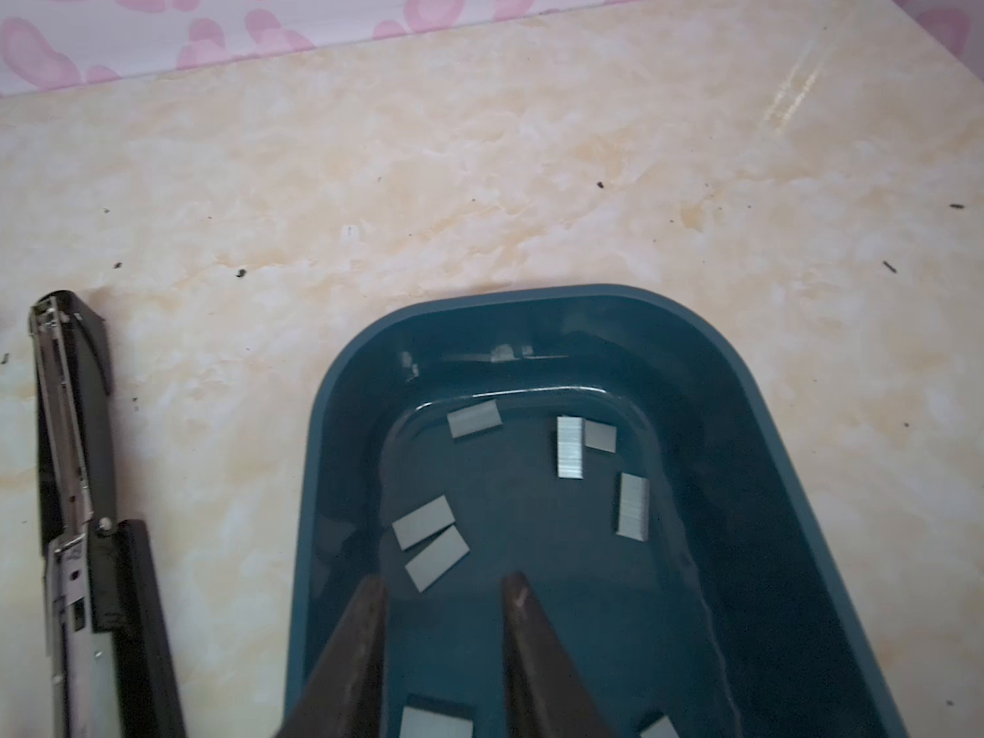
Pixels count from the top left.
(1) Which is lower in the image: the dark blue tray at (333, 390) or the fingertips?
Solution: The fingertips are lower in the image.
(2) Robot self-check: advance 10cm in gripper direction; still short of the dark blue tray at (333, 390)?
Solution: no
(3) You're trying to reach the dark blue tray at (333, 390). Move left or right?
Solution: My answer: left.
